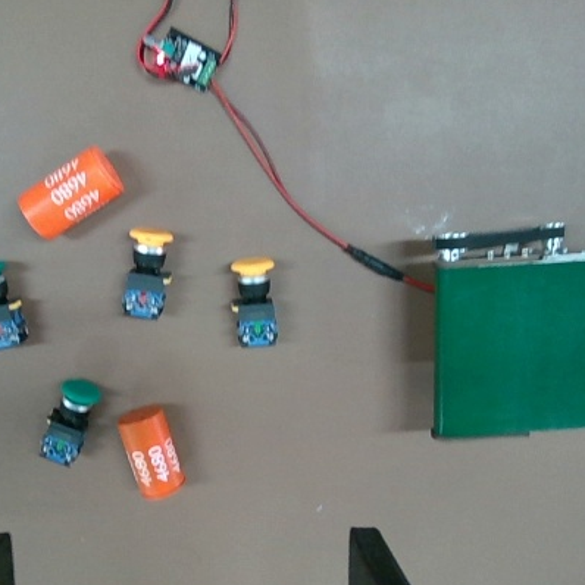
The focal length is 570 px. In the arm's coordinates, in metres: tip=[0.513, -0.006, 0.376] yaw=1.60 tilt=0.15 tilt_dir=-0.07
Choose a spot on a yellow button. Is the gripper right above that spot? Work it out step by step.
Yellow button: at (247, 266)
Spot straight below the gripper: (215, 296)
Error right in the picture: about 0.030 m
Error up in the picture: about 0.032 m
Picture right, in the arm's axes = (cos(yaw), sin(yaw)) = (cos(1.60), sin(1.60)) = (-0.029, 1.000)
Picture up, in the arm's axes = (-sin(yaw), cos(yaw)) = (-1.000, -0.029)
Move = error right * picture right + error up * picture up = 0.030 * (-0.029, 1.000) + 0.032 * (-1.000, -0.029) = (-0.033, 0.029) m
New position = tip + move = (0.513, -0.006) + (-0.033, 0.029) = (0.480, 0.023) m
Distance to move = sqrt((-0.033)^2 + 0.029^2) = 0.044 m
Lined up (within 0.02 m)? 0.044 >= 0.02, so no
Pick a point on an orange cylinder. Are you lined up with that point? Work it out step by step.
Orange cylinder: at (84, 182)
Spot straight below the gripper: (215, 296)
Error right in the picture: about -0.106 m
Error up in the picture: about 0.107 m
Picture right, in the arm's axes = (cos(yaw), sin(yaw)) = (cos(1.60), sin(1.60)) = (-0.029, 1.000)
Picture up, in the arm's axes = (-sin(yaw), cos(yaw)) = (-1.000, -0.029)
Move = error right * picture right + error up * picture up = -0.106 * (-0.029, 1.000) + 0.107 * (-1.000, -0.029) = (-0.104, -0.109) m
New position = tip + move = (0.513, -0.006) + (-0.104, -0.109) = (0.409, -0.115) m
Distance to move = sqrt((-0.104)^2 + (-0.109)^2) = 0.151 m
Lined up (within 0.02 m)? 0.151 >= 0.02, so no
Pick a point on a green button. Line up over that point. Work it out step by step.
Green button: at (80, 391)
Spot straight below the gripper: (215, 296)
Error right in the picture: about -0.129 m
Error up in the picture: about -0.083 m
Picture right, in the arm's axes = (cos(yaw), sin(yaw)) = (cos(1.60), sin(1.60)) = (-0.029, 1.000)
Picture up, in the arm's axes = (-sin(yaw), cos(yaw)) = (-1.000, -0.029)
Move = error right * picture right + error up * picture up = -0.129 * (-0.029, 1.000) + (-0.083) * (-1.000, -0.029) = (0.087, -0.127) m
New position = tip + move = (0.513, -0.006) + (0.087, -0.127) = (0.600, -0.133) m
Distance to move = sqrt(0.087^2 + (-0.127)^2) = 0.154 m
Lined up before the move (within 0.02 m)? 0.154 >= 0.02, so no
